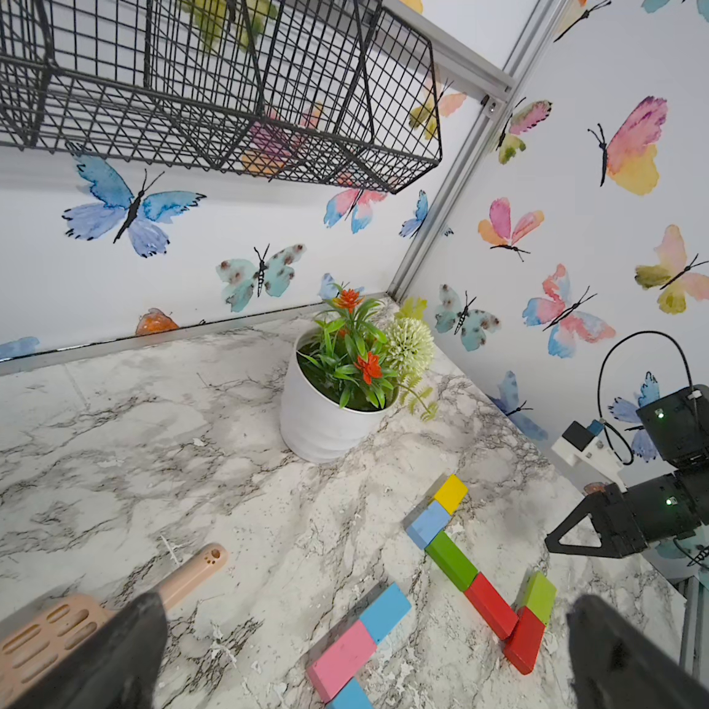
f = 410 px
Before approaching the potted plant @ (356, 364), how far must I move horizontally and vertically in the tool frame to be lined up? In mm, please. Left by 7 millimetres; down by 88 millimetres.
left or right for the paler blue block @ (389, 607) Right.
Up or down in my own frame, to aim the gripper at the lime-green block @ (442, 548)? Down.
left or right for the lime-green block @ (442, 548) Right.
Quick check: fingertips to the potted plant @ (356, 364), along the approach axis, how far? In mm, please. 308 millimetres.
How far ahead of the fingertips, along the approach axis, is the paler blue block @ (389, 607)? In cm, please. 20.6 centimetres.
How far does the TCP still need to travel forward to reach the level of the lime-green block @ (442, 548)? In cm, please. 28.4 centimetres.
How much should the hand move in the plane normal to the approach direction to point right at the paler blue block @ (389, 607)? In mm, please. Right by 24 millimetres; down by 289 millimetres.
